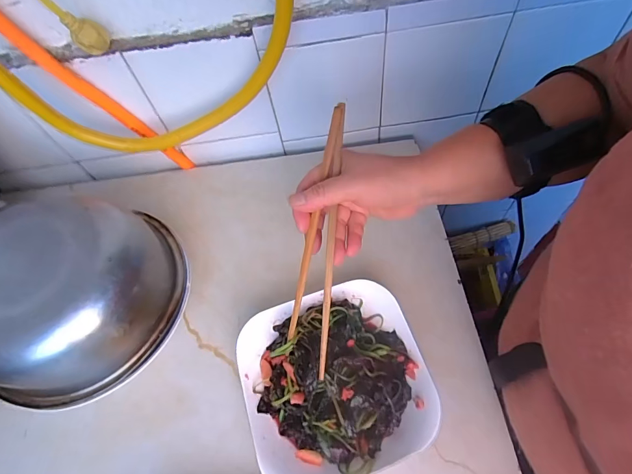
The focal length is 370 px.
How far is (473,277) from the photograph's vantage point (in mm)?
863

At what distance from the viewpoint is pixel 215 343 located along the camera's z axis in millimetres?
433

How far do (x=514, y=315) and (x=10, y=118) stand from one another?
2.074ft

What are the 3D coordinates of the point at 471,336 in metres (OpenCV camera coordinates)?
(0.179, 0.114, 0.412)

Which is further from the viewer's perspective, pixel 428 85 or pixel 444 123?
pixel 444 123

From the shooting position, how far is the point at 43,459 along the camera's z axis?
0.390m

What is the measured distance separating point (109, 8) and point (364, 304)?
0.412 metres

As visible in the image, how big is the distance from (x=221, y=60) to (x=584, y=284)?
0.427 metres

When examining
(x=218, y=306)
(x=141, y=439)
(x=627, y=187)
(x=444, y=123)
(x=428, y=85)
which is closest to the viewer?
(x=627, y=187)

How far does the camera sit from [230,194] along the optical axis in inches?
20.99

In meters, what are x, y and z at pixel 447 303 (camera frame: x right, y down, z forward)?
(0.158, 0.080, 0.433)

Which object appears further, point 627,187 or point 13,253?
point 13,253

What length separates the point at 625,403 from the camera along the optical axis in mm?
172

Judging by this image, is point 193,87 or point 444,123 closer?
point 193,87

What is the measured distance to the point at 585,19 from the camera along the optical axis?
16.94 inches

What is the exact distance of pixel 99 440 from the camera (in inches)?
15.43

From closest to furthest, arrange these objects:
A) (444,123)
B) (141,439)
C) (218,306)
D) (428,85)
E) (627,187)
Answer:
1. (627,187)
2. (141,439)
3. (218,306)
4. (428,85)
5. (444,123)

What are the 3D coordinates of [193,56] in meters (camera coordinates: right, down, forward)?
(-0.141, -0.209, 0.431)

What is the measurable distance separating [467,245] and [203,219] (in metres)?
0.576

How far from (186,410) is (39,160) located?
41.2cm

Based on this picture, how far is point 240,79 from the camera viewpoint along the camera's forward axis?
1.532 feet

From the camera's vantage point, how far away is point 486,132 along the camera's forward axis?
30.7 centimetres
